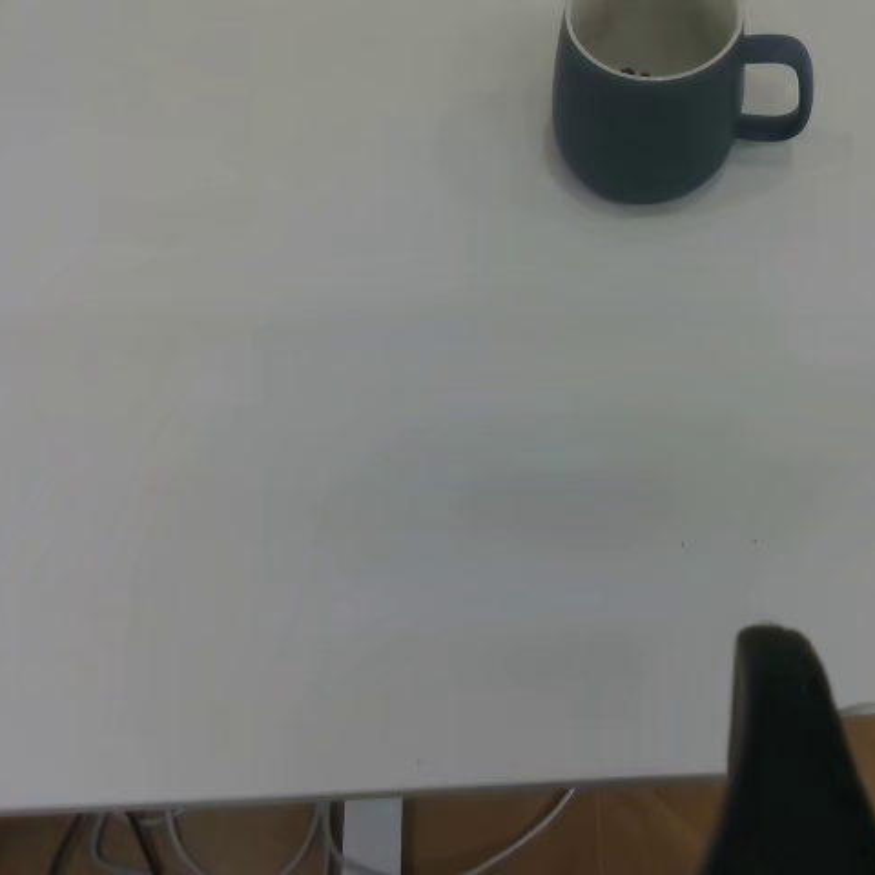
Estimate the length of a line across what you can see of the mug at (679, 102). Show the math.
Real size ≈ 12.8 cm
Edges: (553, 102), (812, 102)
Apparent size = 812 - 553 = 259 px
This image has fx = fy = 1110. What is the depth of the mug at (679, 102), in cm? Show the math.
Depth = focal length · real size / apparent size = 1110 · 12.8 / 259 = 54.9 cm
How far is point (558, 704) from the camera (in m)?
0.460
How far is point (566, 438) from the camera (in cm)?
51.0
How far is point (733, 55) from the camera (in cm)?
50.3
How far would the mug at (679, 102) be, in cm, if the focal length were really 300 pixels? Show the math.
Depth = focal length · real size / apparent size = 300 · 12.8 / 259 = 14.8 cm
